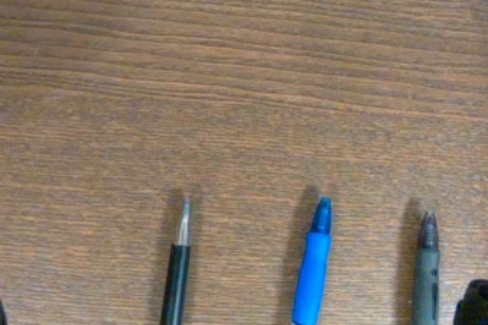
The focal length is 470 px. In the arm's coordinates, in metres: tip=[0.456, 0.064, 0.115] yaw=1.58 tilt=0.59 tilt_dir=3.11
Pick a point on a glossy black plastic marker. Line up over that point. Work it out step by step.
Glossy black plastic marker: at (176, 270)
Going straight down, the gripper lands at: (227, 249)
Offset right in the picture ≈ -0.022 m
Offset up in the picture ≈ -0.009 m
Picture right, in the arm's axes = (cos(yaw), sin(yaw)) = (cos(1.58), sin(1.58)) = (-0.009, 1.000)
Picture up, in the arm's axes = (-sin(yaw), cos(yaw)) = (-1.000, -0.009)
Move = offset right * picture right + offset up * picture up = -0.022 * (-0.009, 1.000) + (-0.009) * (-1.000, -0.009) = (0.009, -0.022) m
Target = tip + move = (0.456, 0.064) + (0.009, -0.022) = (0.465, 0.042) m
Length of the move = sqrt(0.009^2 + (-0.022)^2) = 0.024 m
Lined up before moving (within 0.02 m)? 0.024 >= 0.02, so no
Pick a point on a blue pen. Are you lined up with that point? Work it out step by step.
Blue pen: at (312, 278)
Going straight down, the gripper lands at: (227, 249)
Offset right in the picture ≈ 0.038 m
Offset up in the picture ≈ -0.010 m
Picture right, in the arm's axes = (cos(yaw), sin(yaw)) = (cos(1.58), sin(1.58)) = (-0.009, 1.000)
Picture up, in the arm's axes = (-sin(yaw), cos(yaw)) = (-1.000, -0.009)
Move = offset right * picture right + offset up * picture up = 0.038 * (-0.009, 1.000) + (-0.010) * (-1.000, -0.009) = (0.010, 0.038) m
Target = tip + move = (0.456, 0.064) + (0.010, 0.038) = (0.466, 0.102) m
Length of the move = sqrt(0.010^2 + 0.038^2) = 0.039 m
Lined up (within 0.02 m)? 0.039 >= 0.02, so no
